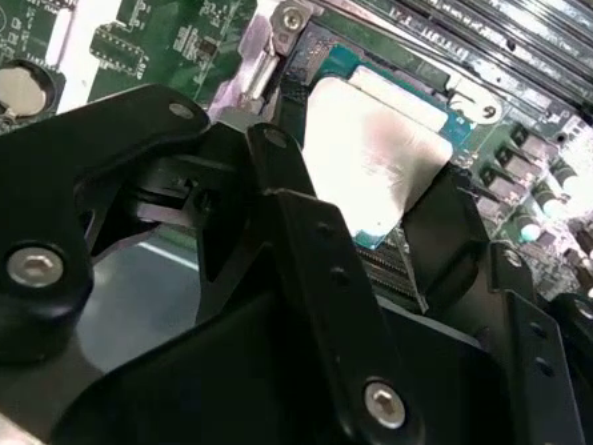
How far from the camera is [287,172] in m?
0.101

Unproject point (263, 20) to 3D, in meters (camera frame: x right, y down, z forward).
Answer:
(-0.011, -0.068, 0.174)

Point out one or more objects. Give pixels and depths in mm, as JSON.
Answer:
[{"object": "cpu", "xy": [368, 155], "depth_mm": 145}]

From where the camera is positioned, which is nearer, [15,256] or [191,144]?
[15,256]

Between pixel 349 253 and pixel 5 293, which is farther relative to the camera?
pixel 349 253

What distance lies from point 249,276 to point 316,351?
0.091 feet

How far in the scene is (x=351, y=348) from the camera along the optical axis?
0.220 ft

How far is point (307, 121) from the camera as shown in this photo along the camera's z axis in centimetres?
14.0

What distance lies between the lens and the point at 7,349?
62 millimetres

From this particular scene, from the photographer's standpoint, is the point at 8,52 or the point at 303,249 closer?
the point at 303,249

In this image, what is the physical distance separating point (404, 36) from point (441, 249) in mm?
87

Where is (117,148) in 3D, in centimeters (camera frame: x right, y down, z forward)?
(-2.9, -1.2, 8.7)

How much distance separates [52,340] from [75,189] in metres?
0.022

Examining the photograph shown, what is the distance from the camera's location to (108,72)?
20.0 cm

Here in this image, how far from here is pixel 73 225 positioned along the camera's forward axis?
7.0 cm

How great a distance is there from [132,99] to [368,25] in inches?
4.27

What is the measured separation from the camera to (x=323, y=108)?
13.8 cm

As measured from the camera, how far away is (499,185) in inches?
8.13
